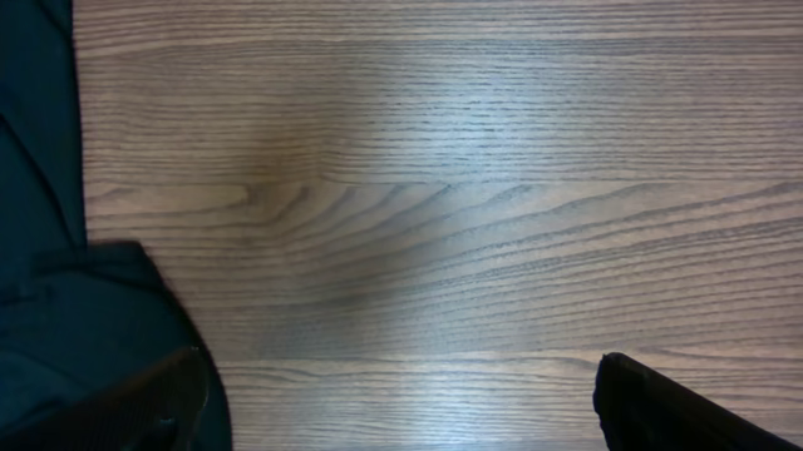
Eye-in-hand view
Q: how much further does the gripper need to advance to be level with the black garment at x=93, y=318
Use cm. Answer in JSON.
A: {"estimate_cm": 13.9}
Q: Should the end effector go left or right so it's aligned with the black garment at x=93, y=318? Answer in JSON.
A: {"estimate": "left"}
